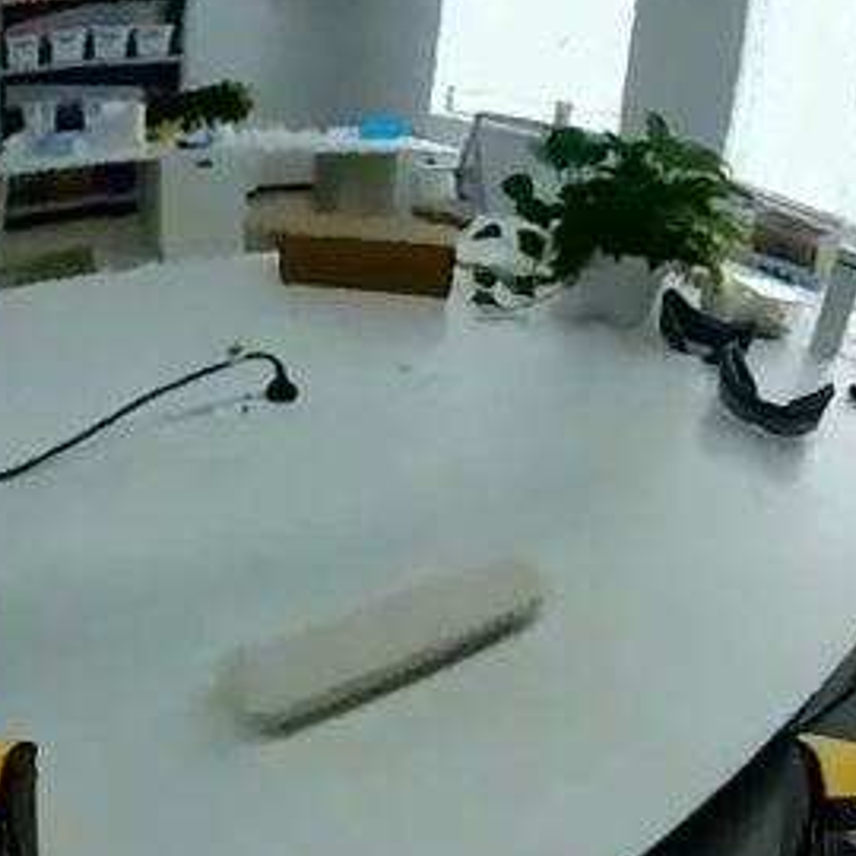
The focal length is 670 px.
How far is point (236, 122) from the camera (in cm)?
330.5
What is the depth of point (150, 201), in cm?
324.4
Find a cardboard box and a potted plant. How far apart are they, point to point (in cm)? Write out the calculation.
Cardboard box: at (394, 255), depth: about 109.5 cm
Potted plant: at (642, 207), depth: about 103.3 cm
Gap across the image: about 41.9 cm
Depth gap = 109.5 - 103.3 = 6.2 cm
Straight-line distance = sqrt(gap across the image^2 + depth gap^2) = sqrt(41.9^2 + 6.2^2) = 42.4 cm
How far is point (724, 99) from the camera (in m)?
2.515
